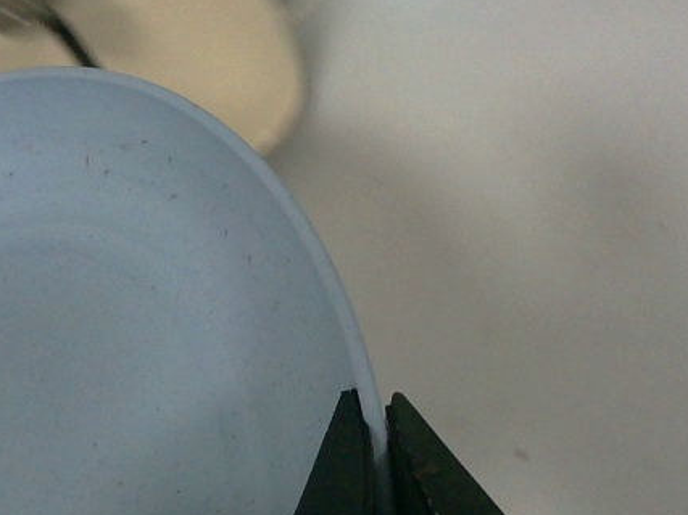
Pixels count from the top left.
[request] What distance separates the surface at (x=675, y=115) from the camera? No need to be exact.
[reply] around 11 inches
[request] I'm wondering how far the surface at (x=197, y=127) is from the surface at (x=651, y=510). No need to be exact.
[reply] around 7 inches
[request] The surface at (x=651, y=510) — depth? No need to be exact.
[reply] around 8 inches
